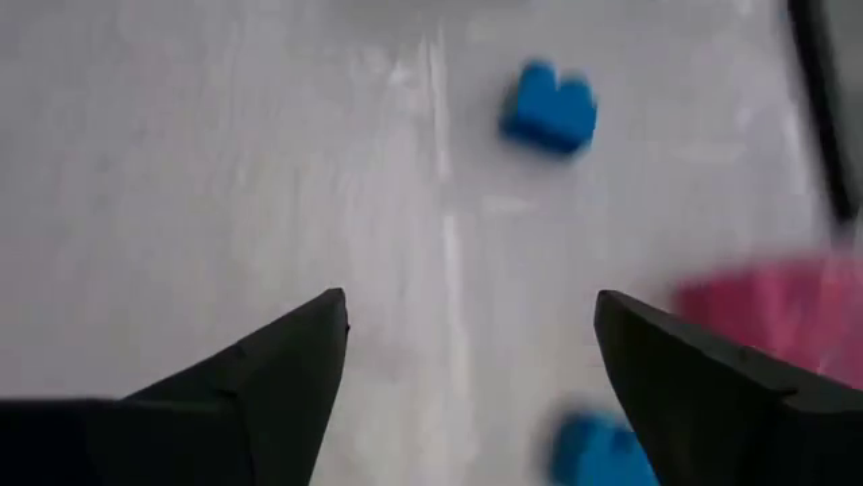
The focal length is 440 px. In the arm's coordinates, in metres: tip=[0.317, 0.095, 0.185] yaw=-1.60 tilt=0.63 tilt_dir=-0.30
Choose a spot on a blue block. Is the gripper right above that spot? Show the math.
Blue block: at (549, 108)
Spot straight below the gripper: (392, 337)
Gap right in the picture ≈ 0.107 m
Gap up in the picture ≈ 0.163 m
Picture right, in the arm's axes = (cos(yaw), sin(yaw)) = (cos(-1.60), sin(-1.60)) = (-0.029, -1.000)
Picture up, in the arm's axes = (-sin(yaw), cos(yaw)) = (1.000, -0.029)
Move = gap right · picture right + gap up · picture up = 0.107 · (-0.029, -1.000) + 0.163 · (1.000, -0.029) = (0.160, -0.112) m
Target = tip + move = (0.317, 0.095) + (0.160, -0.112) = (0.477, -0.017) m
Length of the move = √(0.160² + (-0.112)²) = 0.195 m
Lined up (within 0.02 m)? 0.195 ≥ 0.02, so no
